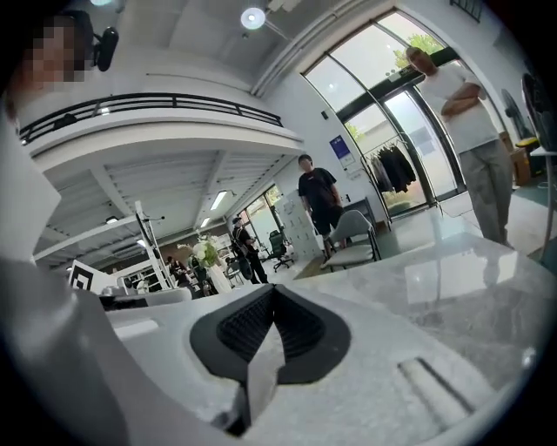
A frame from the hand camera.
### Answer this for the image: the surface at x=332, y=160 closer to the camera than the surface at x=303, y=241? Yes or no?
Yes.

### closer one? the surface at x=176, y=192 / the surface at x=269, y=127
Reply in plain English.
The surface at x=176, y=192 and the surface at x=269, y=127 differ in depth, and the closer of them is the surface at x=269, y=127.

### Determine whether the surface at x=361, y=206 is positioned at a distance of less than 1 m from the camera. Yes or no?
No.

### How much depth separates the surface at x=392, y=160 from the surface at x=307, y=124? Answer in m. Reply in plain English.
The difference in camera distance, the surface at x=307, y=124 minus the surface at x=392, y=160, is 1.11 m.

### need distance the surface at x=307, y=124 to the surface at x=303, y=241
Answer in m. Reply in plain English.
Taking depth into account, the surface at x=307, y=124 and the surface at x=303, y=241 are 3.08 m apart.

